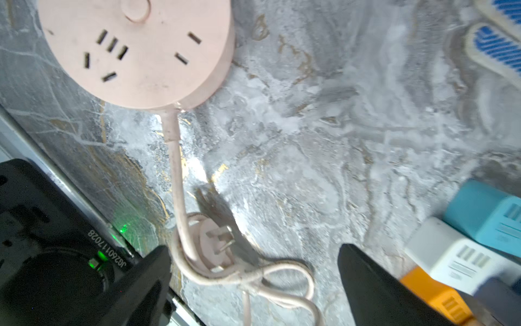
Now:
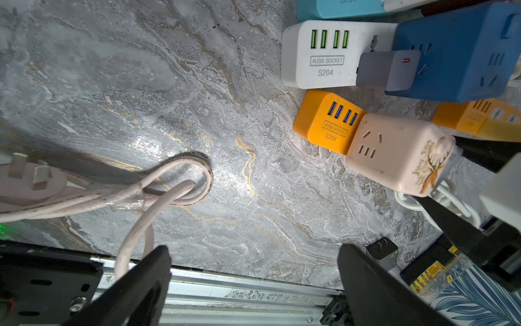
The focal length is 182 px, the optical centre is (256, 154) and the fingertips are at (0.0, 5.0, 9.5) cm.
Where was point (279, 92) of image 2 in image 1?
[396, 254]
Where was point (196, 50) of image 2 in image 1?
[363, 200]
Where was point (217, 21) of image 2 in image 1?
[389, 190]
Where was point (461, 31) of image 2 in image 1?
out of view
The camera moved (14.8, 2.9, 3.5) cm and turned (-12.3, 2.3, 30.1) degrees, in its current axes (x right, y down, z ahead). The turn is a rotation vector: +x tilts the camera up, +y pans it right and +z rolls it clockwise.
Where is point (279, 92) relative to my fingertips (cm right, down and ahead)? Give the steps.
Same point in image 1: (396, 254)
Lens distortion: small
Corrected for the turn = (396, 254) rotated by (12.3, -2.3, -30.1) degrees = (398, 135)
Shift in x = 398 - 279 = 119 px
Pixels from centre = 398 - 256 = 142 px
Depth = (focal length · move right - pixels from centre · move ahead) / shift = (182 · 14.8 - 142 · 3.5) / 119 = (2693.6 - 497) / 119 = 2196.6 / 119 = 18.5 cm
Right of the camera ≈ 2.3 cm
Down from the camera ≈ -5.9 cm
From the fingertips = (right, down, depth) - fingertips = (2.3, -5.9, 18.5) - (0.0, 5.0, 9.5) = (2.3, -10.9, 9.0) cm
Between the fingers? no
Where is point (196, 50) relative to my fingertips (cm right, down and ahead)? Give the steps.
Same point in image 1: (363, 200)
Lens distortion: small
Corrected for the turn = (363, 200) rotated by (12.3, -2.3, -30.1) degrees = (352, 105)
Shift in x = 352 - 196 = 156 px
Pixels from centre = 352 - 256 = 96 px
Depth = (focal length · move right - pixels from centre · move ahead) / shift = (182 · 14.8 - 96 · 3.5) / 156 = (2693.6 - 336) / 156 = 2357.6 / 156 = 15.1 cm
Right of the camera ≈ -5.0 cm
Down from the camera ≈ -8.1 cm
From the fingertips = (right, down, depth) - fingertips = (-5.0, -8.1, 15.1) - (0.0, 5.0, 9.5) = (-5.0, -13.1, 5.6) cm
Between the fingers? no
